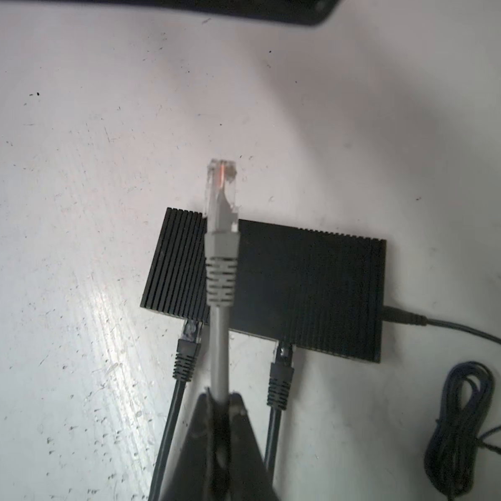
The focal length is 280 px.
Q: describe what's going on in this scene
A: a gripper is holding a grey cable with a clear plug over a pale, scuffed surface. below it sits a black ridged box with two dark network cables plugged into one edge and a thinner lead coming out of its right side. a bundled black cord lies off to the lower right.
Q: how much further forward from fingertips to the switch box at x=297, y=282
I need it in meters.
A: Estimated 0.077 m.
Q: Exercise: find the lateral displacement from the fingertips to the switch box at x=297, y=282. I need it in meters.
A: Roughly 0.048 m right.
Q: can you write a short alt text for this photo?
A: a gripper holds up a grey network cable above a ridged black box with other cables plugged into it.
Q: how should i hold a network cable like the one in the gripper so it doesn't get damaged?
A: grip it by the boot or the plug body rather than tugging on the cord, and keep clear of the little plastic clip.
